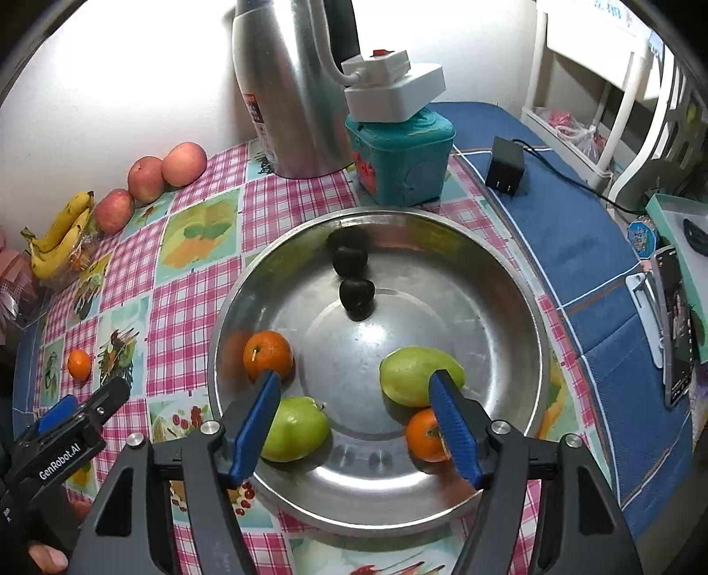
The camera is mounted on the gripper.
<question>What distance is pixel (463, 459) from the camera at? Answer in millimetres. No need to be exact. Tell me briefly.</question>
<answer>From where the picture was taken, pixel (463, 459) is about 66 mm away.</answer>
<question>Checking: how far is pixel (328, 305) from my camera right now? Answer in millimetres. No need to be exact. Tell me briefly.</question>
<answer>From the lens, pixel (328, 305) is about 216 mm away.</answer>
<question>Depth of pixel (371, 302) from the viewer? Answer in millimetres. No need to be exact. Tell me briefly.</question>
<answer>Pixel (371, 302) has a depth from the camera of 213 mm.</answer>
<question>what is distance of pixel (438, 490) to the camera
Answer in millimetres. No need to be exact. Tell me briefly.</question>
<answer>Measured from the camera, pixel (438, 490) is 135 mm away.</answer>
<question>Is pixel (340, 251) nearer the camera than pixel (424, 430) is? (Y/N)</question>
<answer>N</answer>
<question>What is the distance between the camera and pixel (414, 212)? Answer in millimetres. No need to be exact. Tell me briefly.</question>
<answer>The distance between the lens and pixel (414, 212) is 204 mm.</answer>
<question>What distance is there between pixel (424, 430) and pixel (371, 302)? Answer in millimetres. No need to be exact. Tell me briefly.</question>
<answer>Straight-line distance, pixel (424, 430) to pixel (371, 302): 106 mm.</answer>
